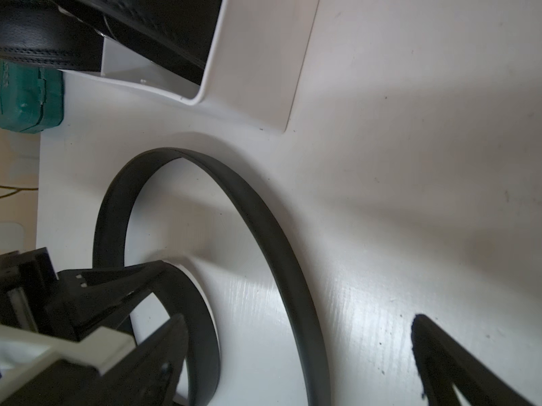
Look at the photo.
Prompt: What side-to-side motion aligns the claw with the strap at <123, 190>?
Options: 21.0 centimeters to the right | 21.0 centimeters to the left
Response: 21.0 centimeters to the left

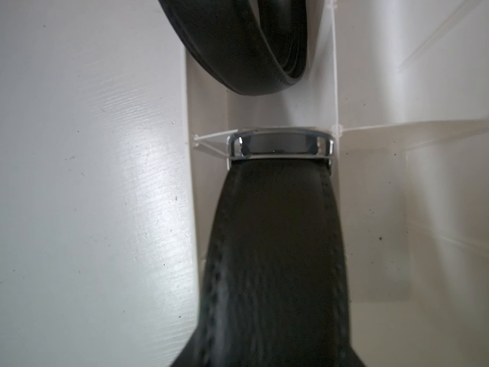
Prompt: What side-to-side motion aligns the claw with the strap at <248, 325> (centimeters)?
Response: 0.4 centimeters to the left

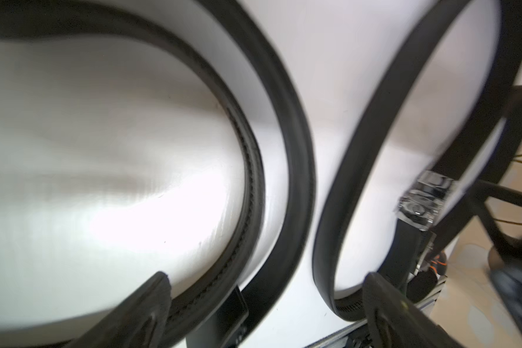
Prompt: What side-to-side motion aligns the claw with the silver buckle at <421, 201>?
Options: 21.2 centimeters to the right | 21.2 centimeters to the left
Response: 21.2 centimeters to the right

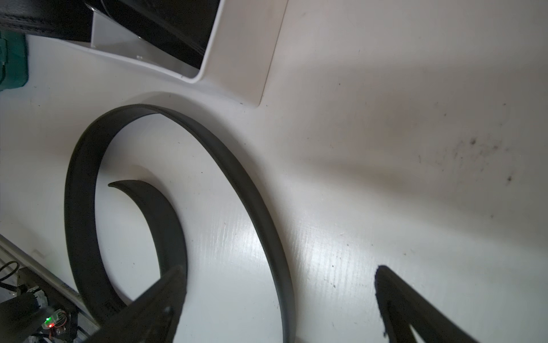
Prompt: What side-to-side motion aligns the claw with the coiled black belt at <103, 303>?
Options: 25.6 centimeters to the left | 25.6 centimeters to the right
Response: 25.6 centimeters to the left

